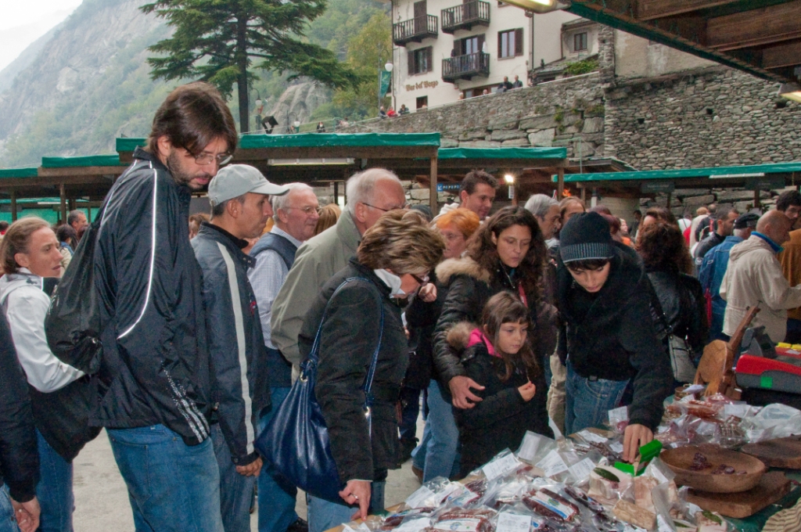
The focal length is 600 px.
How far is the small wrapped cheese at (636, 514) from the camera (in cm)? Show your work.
Edge pixels: (614, 506), (655, 523)
True size ~ 13.0 cm
Size in pixels = sqrt((655 - 614)**2 + (523 - 506)**2) = 44 px
Depth = focal length * true size / size in pixels = 600 * 13.0 / 44 = 177.3 cm
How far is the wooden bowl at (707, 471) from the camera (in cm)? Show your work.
Edge pixels: (659, 454), (762, 475)
True size ~ 35.7 cm
Size in pixels = sqrt((762 - 659)**2 + (475 - 454)**2) = 105 px
Depth = focal length * true size / size in pixels = 600 * 35.7 / 105 = 204.0 cm
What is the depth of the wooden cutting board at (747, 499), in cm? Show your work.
Edge pixels: (688, 501), (790, 481)
True size ~ 33.8 cm
Size in pixels = sqrt((790 - 688)**2 + (501 - 481)**2) = 104 px
Depth = focal length * true size / size in pixels = 600 * 33.8 / 104 = 195.0 cm
